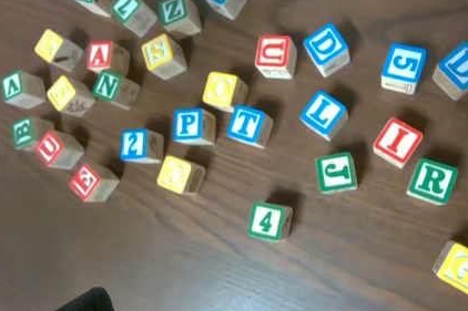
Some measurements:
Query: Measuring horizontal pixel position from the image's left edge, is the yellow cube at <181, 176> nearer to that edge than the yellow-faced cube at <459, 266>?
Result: yes
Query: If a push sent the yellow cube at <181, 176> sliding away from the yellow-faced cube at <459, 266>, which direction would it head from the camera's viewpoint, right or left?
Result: left
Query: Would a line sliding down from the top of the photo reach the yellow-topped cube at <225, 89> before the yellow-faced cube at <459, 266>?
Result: yes
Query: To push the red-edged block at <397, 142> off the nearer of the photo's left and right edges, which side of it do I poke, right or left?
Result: left
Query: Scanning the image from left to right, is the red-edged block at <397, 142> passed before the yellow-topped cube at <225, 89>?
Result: no
